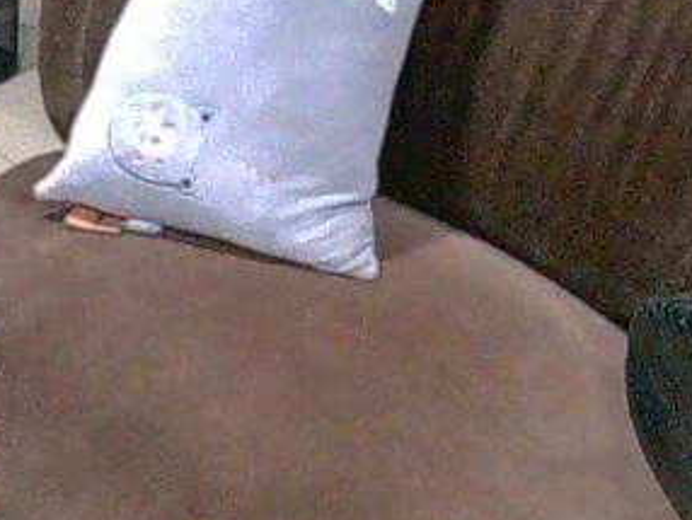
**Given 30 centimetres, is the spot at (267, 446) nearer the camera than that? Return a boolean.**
False

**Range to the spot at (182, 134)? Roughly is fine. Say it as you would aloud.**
Seventy-four centimetres.

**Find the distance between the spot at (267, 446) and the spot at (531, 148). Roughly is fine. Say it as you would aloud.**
Thirty-seven centimetres.

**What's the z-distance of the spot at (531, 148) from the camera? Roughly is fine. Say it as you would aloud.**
Eighty-five centimetres.

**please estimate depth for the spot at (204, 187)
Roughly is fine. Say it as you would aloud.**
Seventy-four centimetres.

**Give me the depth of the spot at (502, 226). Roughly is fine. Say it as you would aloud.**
Eighty-eight centimetres.

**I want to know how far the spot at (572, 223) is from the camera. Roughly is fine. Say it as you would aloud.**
Eighty-four centimetres.

